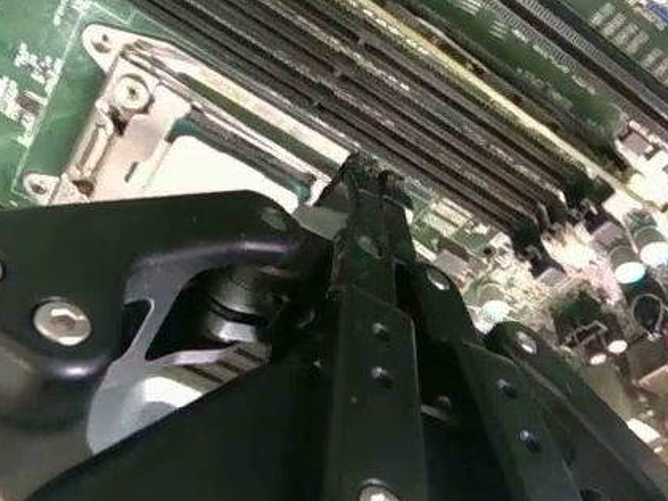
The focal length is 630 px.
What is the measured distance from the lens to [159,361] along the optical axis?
101 millimetres

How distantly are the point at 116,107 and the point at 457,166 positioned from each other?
9.3 centimetres

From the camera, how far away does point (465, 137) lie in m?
0.17

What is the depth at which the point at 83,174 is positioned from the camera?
7.06 inches

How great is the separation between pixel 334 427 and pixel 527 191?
0.408 feet

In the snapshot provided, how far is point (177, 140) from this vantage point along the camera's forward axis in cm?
16.8

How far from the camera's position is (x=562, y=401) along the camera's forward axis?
10.5cm

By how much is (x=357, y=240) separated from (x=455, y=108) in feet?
0.20

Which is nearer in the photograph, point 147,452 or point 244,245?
point 147,452

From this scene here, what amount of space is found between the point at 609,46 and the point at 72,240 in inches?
5.08

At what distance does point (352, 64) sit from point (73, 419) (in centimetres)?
11.4

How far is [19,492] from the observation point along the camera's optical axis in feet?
0.20

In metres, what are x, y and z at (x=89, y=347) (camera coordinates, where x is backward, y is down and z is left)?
(-0.068, 0.011, 0.027)

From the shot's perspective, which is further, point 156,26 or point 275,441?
point 156,26

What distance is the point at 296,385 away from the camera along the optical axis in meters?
0.08

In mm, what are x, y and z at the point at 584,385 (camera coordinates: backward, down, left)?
(-112, 24, -44)

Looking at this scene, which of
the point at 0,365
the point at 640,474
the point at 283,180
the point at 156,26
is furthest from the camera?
the point at 283,180

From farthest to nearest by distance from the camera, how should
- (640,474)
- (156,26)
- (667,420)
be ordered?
1. (667,420)
2. (156,26)
3. (640,474)

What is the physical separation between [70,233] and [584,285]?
16.8 centimetres

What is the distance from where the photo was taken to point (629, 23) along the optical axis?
0.484ft

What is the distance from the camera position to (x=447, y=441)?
0.09 metres

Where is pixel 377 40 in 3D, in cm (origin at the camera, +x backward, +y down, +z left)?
(-15.0, -5.0, -1.0)

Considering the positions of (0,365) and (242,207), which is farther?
(242,207)
